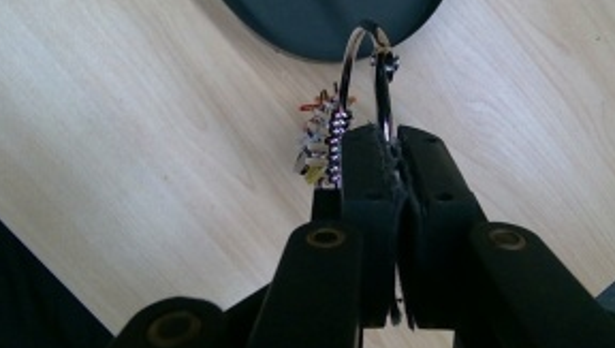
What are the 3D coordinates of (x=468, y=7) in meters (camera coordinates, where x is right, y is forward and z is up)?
(0.109, 0.299, 0.112)

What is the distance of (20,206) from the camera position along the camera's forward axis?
1.009ft

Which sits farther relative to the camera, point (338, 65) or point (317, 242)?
point (338, 65)

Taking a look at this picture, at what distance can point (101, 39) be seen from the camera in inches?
11.55

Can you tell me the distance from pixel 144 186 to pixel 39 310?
13.5 centimetres

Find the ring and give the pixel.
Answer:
(374, 69)

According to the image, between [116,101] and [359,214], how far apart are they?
258 mm

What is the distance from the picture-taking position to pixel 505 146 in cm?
31.5

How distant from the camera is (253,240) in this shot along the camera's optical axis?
31.7 centimetres

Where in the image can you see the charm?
(321, 144)

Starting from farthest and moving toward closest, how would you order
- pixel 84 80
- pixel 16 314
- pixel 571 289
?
pixel 16 314 > pixel 84 80 > pixel 571 289

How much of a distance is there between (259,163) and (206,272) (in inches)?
3.19

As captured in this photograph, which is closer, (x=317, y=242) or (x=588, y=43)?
(x=317, y=242)

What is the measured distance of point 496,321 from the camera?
0.062 m

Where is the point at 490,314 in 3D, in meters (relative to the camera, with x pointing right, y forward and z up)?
(0.026, 0.064, -0.020)

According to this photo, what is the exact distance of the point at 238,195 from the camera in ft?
1.022

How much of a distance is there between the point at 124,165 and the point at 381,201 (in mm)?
259

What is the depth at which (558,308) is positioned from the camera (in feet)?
0.185

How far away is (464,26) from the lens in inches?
11.83
